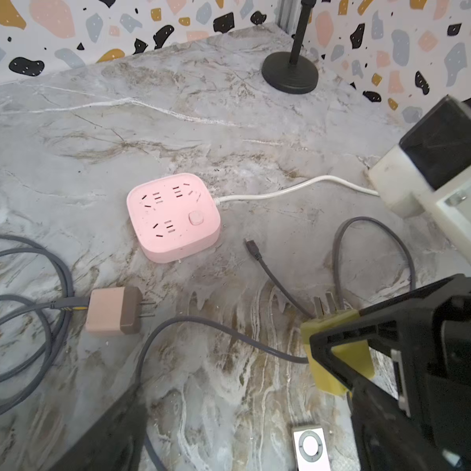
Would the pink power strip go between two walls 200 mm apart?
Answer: Yes.
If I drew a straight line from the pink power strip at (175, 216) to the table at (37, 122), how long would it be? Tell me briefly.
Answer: Close to 277 mm.
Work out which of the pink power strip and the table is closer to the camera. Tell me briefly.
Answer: The pink power strip, I think.
